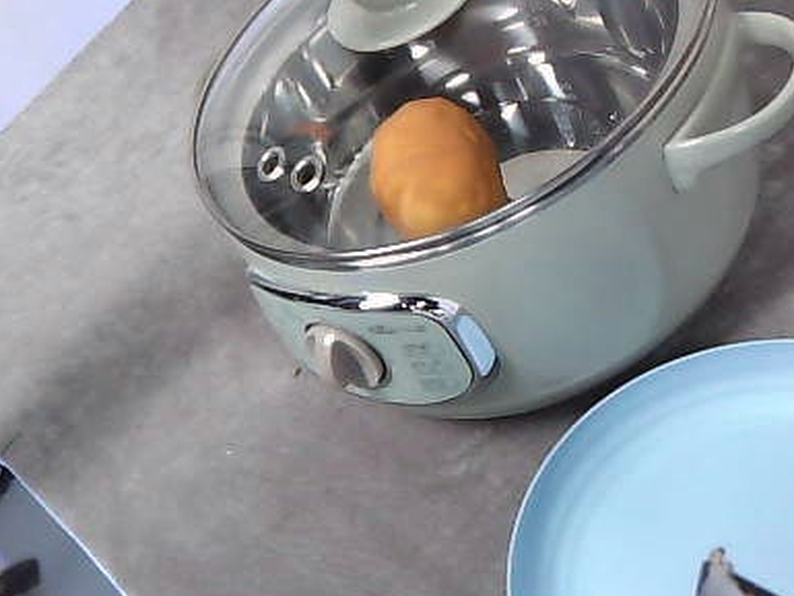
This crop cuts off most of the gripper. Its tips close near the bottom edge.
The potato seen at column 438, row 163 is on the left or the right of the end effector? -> Right.
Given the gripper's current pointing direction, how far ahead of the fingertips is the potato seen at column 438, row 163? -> 314 mm.
